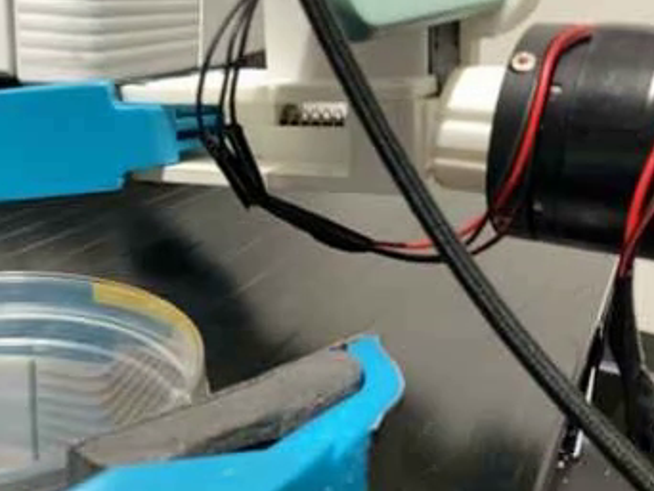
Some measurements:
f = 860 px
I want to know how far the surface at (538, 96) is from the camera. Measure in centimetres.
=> Roughly 21.4 centimetres.
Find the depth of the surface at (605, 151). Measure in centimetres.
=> Depth: 21.1 centimetres.
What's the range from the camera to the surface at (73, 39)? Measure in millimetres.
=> Somewhere near 455 millimetres.
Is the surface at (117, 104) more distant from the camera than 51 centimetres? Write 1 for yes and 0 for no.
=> 0
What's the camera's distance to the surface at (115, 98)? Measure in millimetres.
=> Close to 273 millimetres.
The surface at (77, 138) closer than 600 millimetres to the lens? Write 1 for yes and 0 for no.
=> 1
